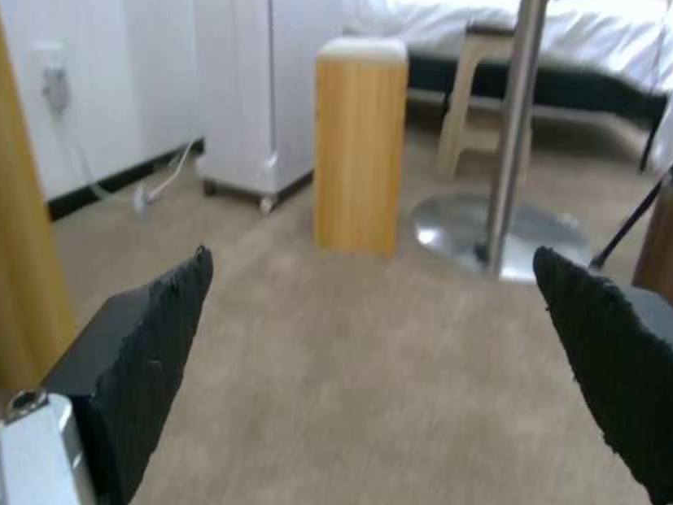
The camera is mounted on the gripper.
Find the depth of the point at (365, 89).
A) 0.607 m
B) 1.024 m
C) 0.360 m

B

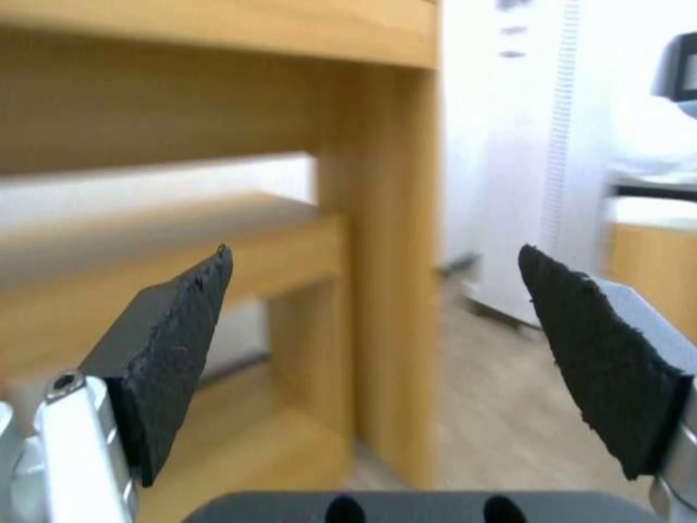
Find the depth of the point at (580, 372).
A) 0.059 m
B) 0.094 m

B

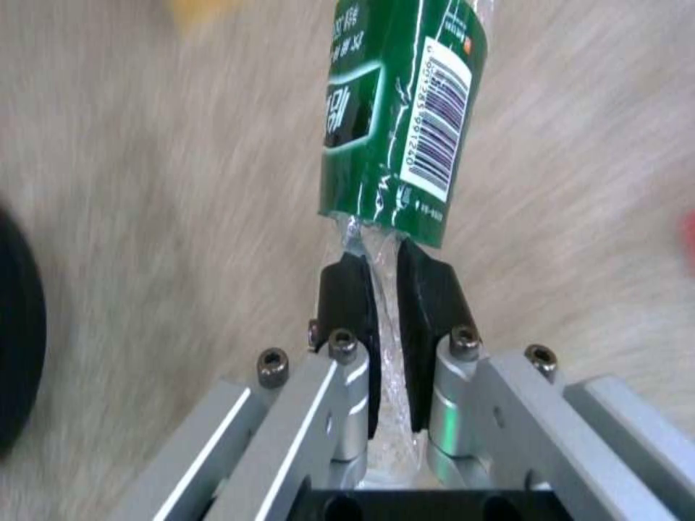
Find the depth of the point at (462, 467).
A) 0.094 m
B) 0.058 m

A

